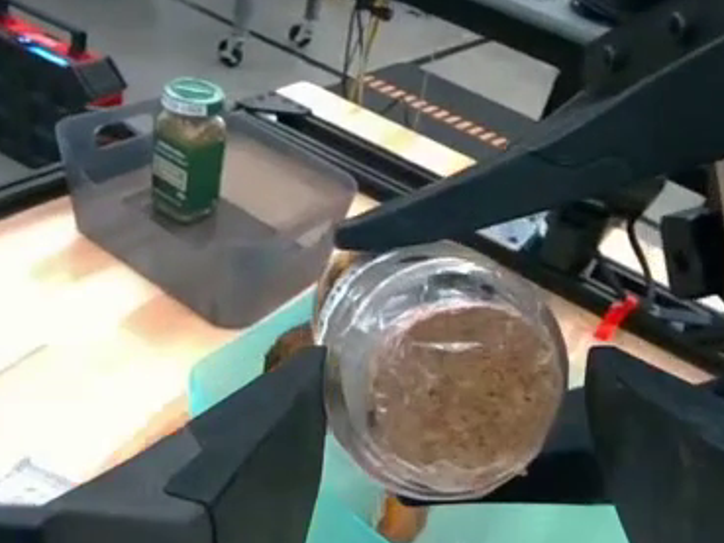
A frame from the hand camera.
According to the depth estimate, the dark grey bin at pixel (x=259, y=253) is 419mm from the camera.
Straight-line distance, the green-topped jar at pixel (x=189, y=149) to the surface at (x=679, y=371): 439mm.
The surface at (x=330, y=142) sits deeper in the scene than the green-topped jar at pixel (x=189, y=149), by 211mm.
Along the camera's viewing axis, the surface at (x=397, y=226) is 111mm out.
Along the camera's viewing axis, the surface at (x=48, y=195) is 523mm out.
